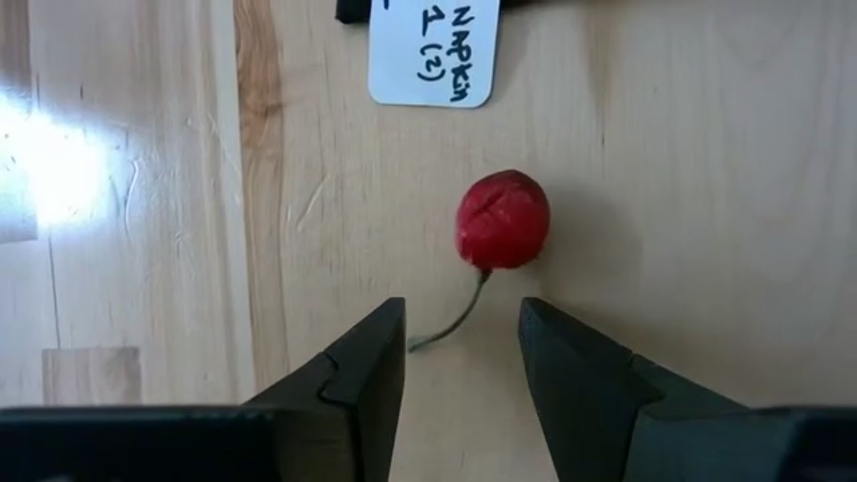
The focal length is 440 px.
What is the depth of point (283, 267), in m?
0.13
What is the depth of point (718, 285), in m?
0.10
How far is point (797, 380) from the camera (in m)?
0.10
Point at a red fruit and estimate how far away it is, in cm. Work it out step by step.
Pixel: (504, 209)
Opposite edges: (503, 172), (503, 268)
Size in pixels = 268 - 172 = 96 px
Physical size ~ 2.3 cm
Depth = focal length * physical size / size in pixels = 440 * 2.3 / 96 = 10.5 cm
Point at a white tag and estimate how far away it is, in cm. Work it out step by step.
Pixel: (433, 35)
Opposite edges: (370, 51), (495, 54)
Size in pixels = sqrt((495 - 370)**2 + (54 - 51)**2) = 125 px
Physical size ~ 3.6 cm
Depth = focal length * physical size / size in pixels = 440 * 3.6 / 125 = 12.7 cm
